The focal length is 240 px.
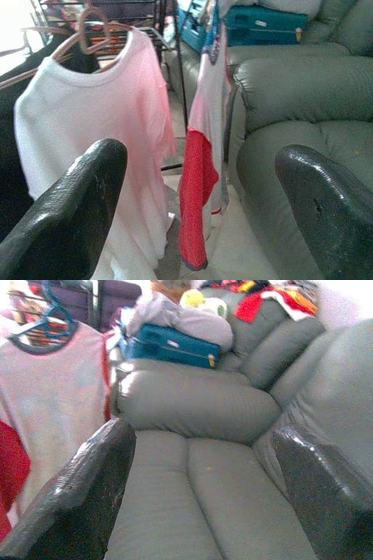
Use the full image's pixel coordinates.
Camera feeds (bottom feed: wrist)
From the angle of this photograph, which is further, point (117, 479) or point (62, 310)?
point (62, 310)

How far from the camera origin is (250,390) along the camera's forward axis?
96.7cm

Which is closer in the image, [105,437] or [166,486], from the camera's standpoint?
[105,437]

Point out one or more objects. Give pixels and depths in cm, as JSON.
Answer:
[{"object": "sofa seat", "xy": [192, 502], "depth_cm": 57.3}]

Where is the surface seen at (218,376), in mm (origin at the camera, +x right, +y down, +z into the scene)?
(145, -182, 1068)

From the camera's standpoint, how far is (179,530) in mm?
485

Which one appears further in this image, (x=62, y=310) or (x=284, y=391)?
(x=284, y=391)

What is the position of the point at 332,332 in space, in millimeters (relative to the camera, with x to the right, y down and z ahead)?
(543, -312, 869)

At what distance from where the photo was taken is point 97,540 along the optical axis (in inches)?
2.70

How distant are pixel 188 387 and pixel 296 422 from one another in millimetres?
393

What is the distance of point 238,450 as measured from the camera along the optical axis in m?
0.848

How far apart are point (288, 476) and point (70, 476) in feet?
0.250

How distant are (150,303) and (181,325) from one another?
16.2 centimetres

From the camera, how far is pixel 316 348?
0.888 metres

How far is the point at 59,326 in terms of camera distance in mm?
511

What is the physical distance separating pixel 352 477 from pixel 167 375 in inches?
33.33

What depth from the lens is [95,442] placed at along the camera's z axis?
76mm

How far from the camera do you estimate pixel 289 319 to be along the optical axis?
110.7 cm
